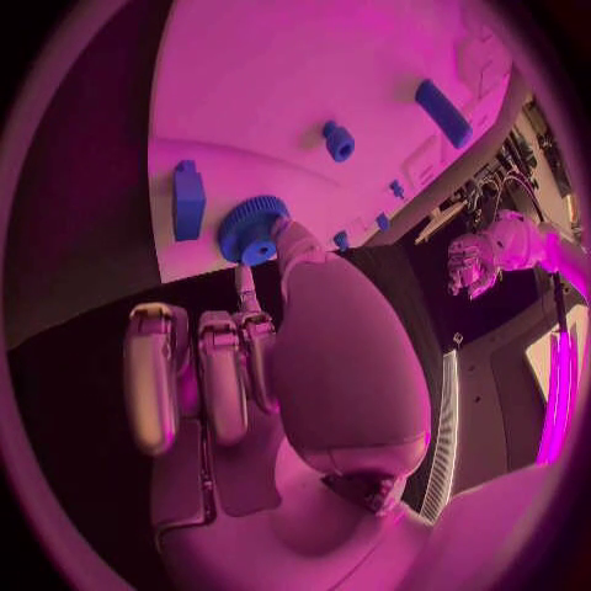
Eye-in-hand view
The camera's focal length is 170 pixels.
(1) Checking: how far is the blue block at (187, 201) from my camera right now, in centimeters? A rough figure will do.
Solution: about 6 centimeters
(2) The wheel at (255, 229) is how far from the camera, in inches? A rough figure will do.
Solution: about 4 inches
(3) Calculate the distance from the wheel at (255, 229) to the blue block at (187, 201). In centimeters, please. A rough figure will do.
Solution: about 6 centimeters
